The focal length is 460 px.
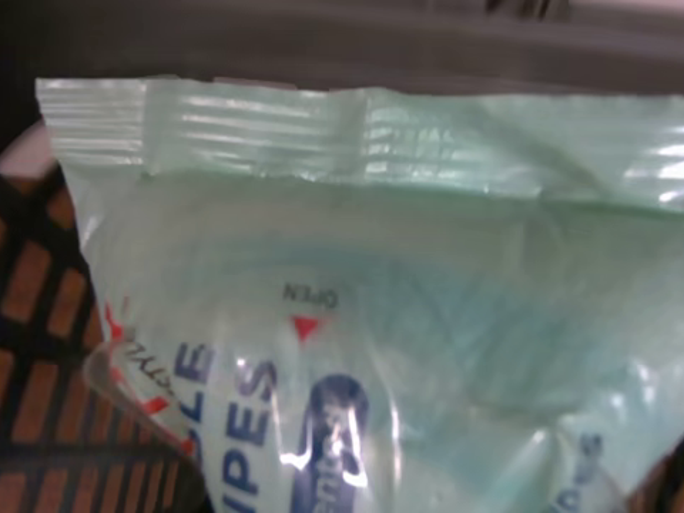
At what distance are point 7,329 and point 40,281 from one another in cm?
1.8

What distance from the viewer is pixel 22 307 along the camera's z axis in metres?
0.152

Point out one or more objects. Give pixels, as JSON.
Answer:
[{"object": "wipes pack", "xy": [406, 328]}]

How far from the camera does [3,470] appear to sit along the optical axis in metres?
0.150

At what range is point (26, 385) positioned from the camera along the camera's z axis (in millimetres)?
157

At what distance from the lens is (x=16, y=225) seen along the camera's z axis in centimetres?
14.6

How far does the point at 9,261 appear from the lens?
146 mm

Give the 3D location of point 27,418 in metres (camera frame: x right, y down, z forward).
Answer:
(-0.105, 0.054, 0.159)

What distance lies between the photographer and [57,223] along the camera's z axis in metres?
0.163

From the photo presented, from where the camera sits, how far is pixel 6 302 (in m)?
0.146

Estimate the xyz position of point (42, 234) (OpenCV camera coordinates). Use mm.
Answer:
(-99, -7, 157)

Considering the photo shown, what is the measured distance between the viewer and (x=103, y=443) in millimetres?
202
